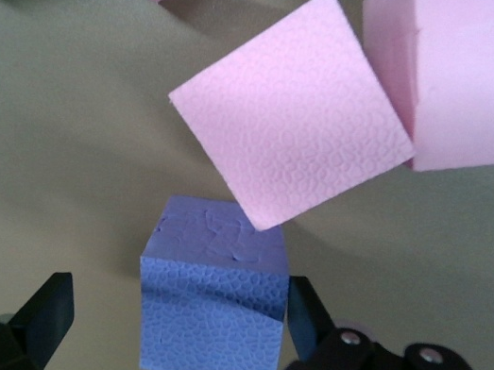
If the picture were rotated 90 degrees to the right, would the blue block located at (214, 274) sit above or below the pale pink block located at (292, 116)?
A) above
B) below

A)

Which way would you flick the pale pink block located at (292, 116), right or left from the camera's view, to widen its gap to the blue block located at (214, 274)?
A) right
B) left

A)

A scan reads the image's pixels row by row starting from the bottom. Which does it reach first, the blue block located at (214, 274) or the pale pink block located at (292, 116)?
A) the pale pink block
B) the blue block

B)

